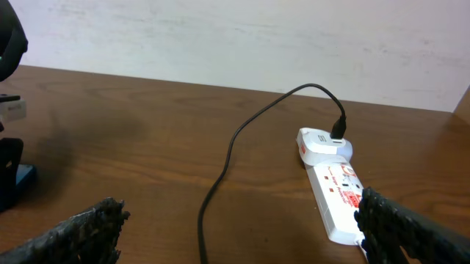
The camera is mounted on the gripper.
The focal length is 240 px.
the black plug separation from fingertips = 32.5 centimeters.
